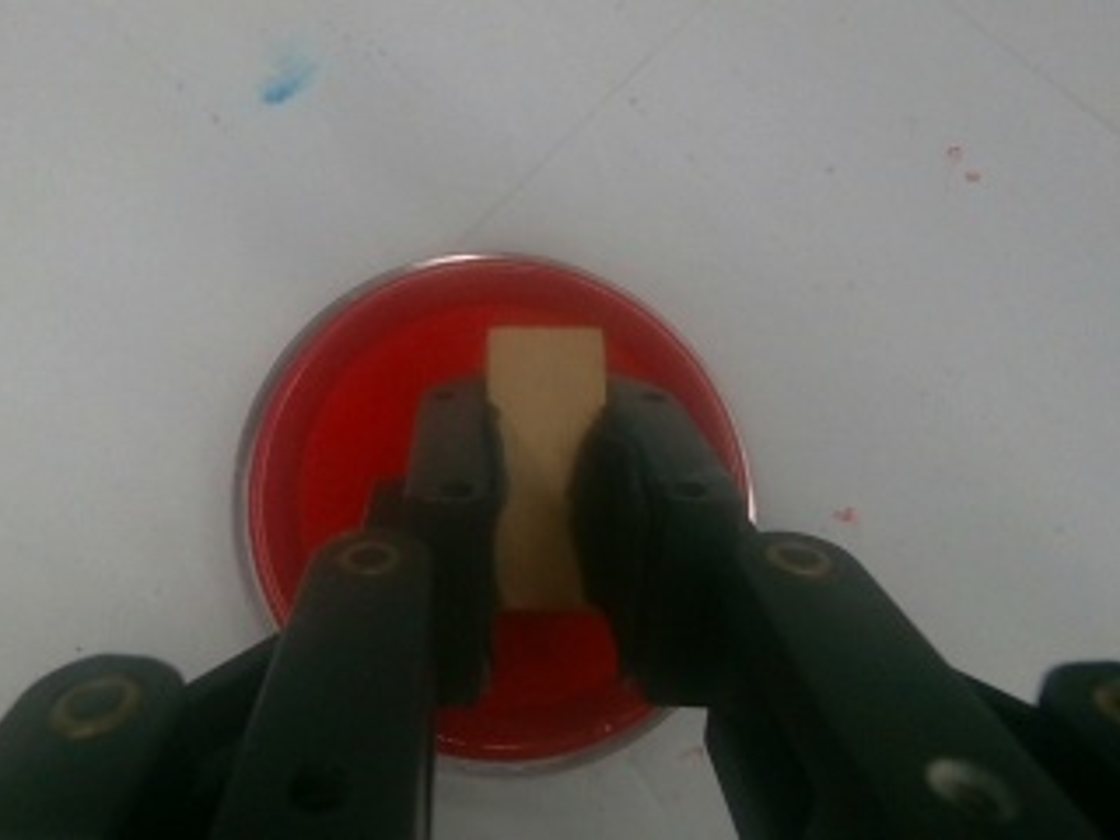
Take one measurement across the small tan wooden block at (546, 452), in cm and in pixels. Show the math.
Physical size ≈ 3.4 cm
Opposite edges: (546, 330), (546, 607)
Size in the image = 607 - 330 = 277 px
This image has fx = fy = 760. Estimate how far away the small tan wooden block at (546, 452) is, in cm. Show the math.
Distance from the camera = focal length * physical size / size in the image = 760 * 3.4 / 277 = 9.3 cm
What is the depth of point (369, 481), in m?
0.11
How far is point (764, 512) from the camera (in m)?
0.13
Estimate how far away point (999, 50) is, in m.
0.17
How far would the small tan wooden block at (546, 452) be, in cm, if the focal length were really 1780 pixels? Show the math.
Distance from the camera = focal length * physical size / size in the image = 1780 * 3.4 / 277 = 21.8 cm
